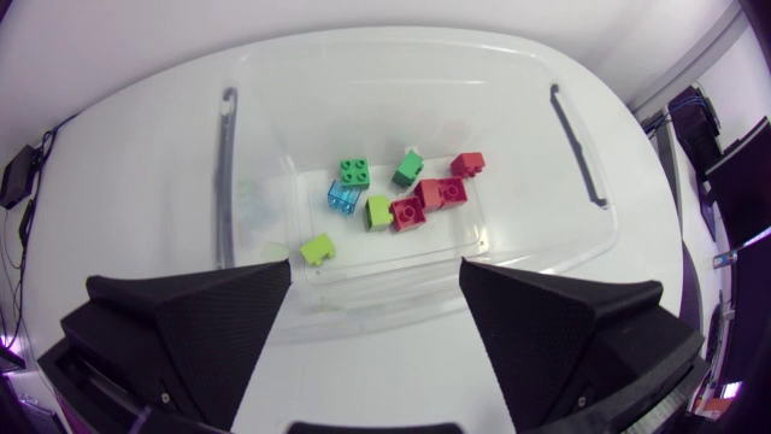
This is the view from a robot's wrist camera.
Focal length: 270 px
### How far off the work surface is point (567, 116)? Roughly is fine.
Its height is 16 cm.

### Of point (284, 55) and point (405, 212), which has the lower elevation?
It's point (405, 212).

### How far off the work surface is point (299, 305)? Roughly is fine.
It's 0 cm up.

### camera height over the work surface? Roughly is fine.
The camera is at 30 cm.

